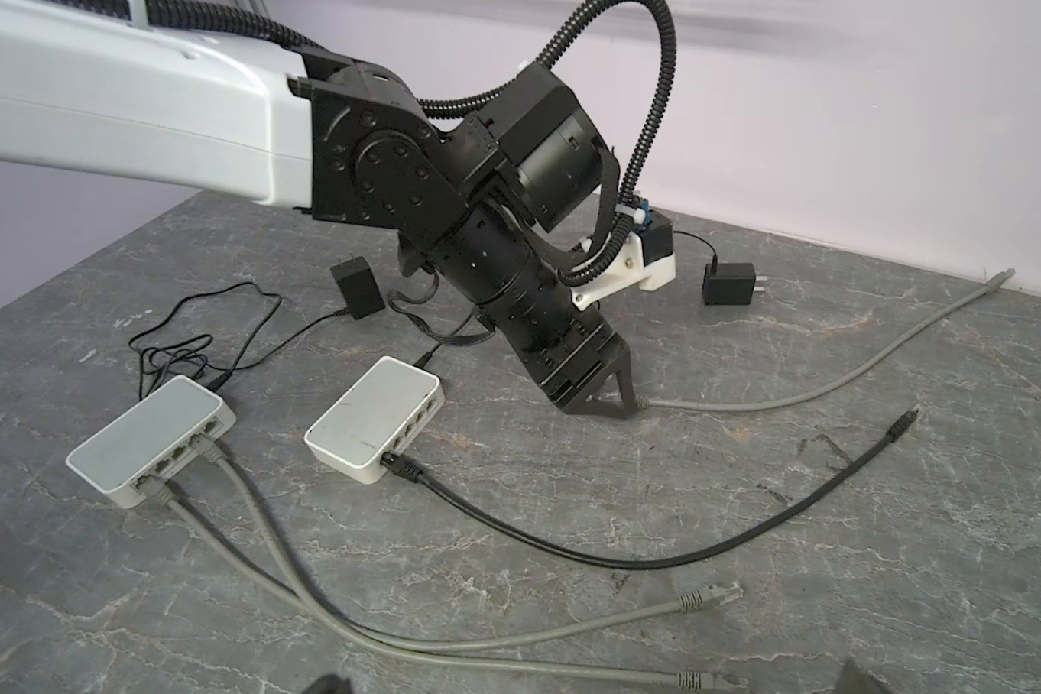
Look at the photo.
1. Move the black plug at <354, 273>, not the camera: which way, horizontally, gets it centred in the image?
right
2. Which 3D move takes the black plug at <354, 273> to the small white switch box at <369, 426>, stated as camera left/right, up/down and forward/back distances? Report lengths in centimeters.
right: 5.3 centimeters / down: 14.1 centimeters / back: 8.7 centimeters
